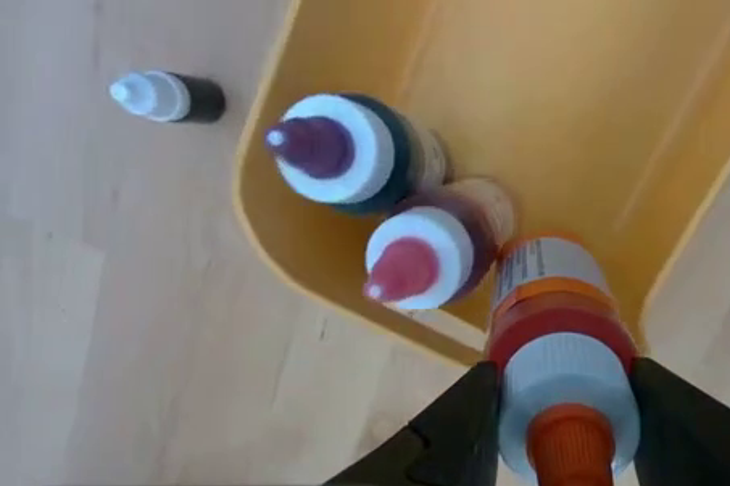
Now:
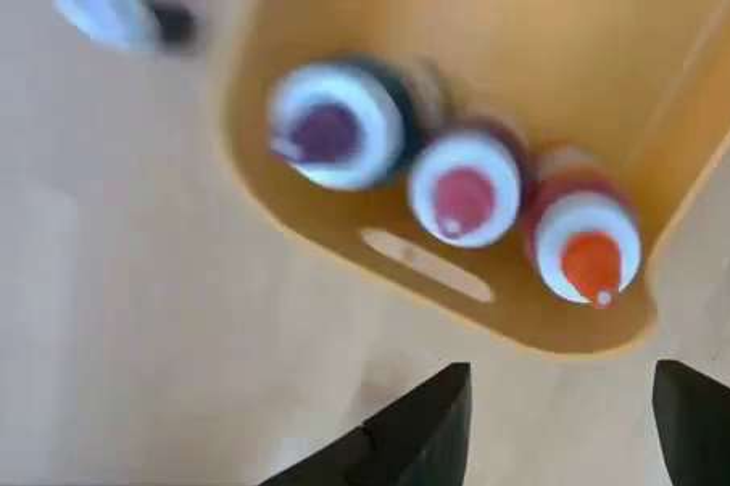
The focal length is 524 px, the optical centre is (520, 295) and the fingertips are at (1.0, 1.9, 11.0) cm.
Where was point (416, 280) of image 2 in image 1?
[420, 332]
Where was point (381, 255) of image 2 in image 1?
[381, 306]
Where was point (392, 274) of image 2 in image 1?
[393, 326]
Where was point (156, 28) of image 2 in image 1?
[189, 103]
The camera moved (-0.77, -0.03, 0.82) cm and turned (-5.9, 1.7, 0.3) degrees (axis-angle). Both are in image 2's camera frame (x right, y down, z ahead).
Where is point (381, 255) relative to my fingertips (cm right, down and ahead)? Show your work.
In image 1: (381, 306)
Lens distortion: small
Corrected for the turn = (381, 306) rotated by (5.9, -1.7, -0.3) degrees = (364, 253)
Parallax in x = 364 - 381 = -17 px
Pixels from centre = 364 - 520 = -156 px
Depth = (focal length * move right - pixels from centre * move ahead) / parallax = (524 * (-0.77) - (-156) * 0.82) / (-17) = (-403.48 - (-127.92)) / (-17) = -275.56 / (-17) = 16.2 cm
Right of the camera = (x - centre x) * depth / focal length = (381 - 520) * 16.2 / 524 = -4.3 cm
Down from the camera = (y - centre y) * depth / focal length = (255 - 295) * 16.2 / 524 = -1.2 cm
Offset = (right, down, depth) - fingertips = (-4.3, -1.2, 16.2) - (1.0, 1.9, 11.0) = (-5.3, -3.1, 5.2) cm
Between the fingers? no
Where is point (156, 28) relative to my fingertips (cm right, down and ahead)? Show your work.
In image 1: (189, 103)
Lens distortion: small, but the point shifts too little to triangulate reliably
Depth ~ 17.9 cm
Right of the camera ~ -12.6 cm
Down from the camera ~ -9.3 cm
Offset = (right, down, depth) - fingertips = (-12.6, -9.3, 17.9) - (1.0, 1.9, 11.0) = (-13.6, -11.2, 6.9) cm
Between the fingers? no
